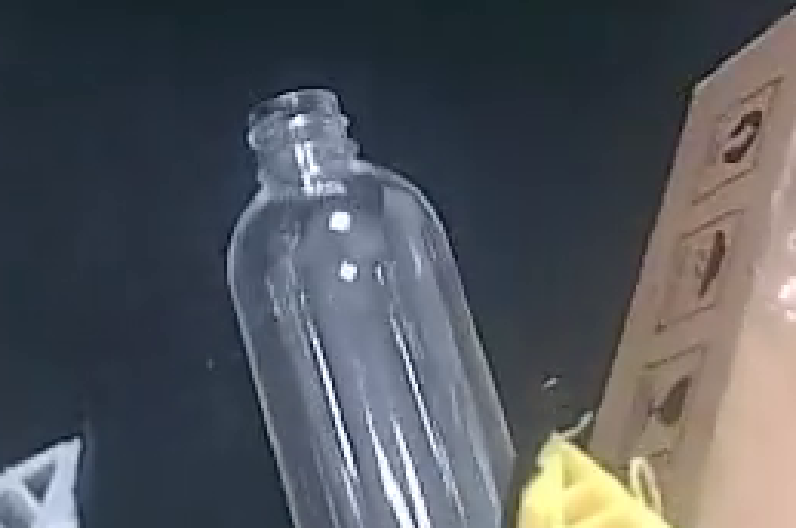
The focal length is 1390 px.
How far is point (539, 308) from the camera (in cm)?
28.9
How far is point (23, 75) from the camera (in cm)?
27.6
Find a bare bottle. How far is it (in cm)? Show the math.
Pixel: (367, 415)
Edge pixels: (268, 429), (487, 368)
Apparent span = √((487 − 268)² + (429 − 368)²) = 227 px
Real span ≈ 4.0 cm
Distance = focal length × real span / apparent span = 1390 × 4.0 / 227 = 24.5 cm
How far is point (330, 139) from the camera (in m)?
0.249
